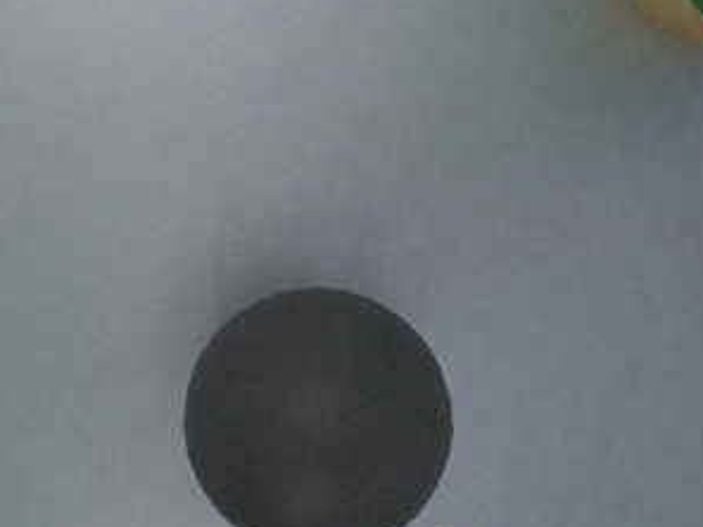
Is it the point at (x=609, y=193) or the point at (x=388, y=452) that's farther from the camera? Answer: It's the point at (x=609, y=193).
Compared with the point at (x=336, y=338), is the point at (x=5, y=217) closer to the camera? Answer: No.
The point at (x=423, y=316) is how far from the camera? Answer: Depth: 17.9 centimeters.
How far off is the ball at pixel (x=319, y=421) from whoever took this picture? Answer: I'd say 11.9 centimeters.
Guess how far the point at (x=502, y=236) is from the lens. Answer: Looks like 18.0 centimeters.
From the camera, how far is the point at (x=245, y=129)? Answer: Roughly 16.4 centimeters.
